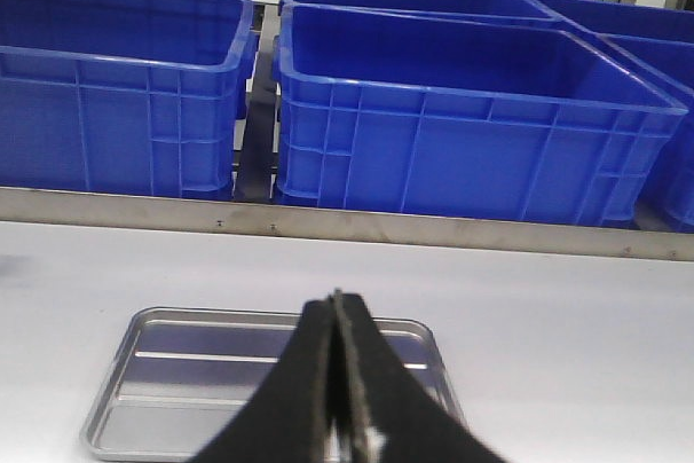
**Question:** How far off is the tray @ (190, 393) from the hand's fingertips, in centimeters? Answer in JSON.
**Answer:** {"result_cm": 28}

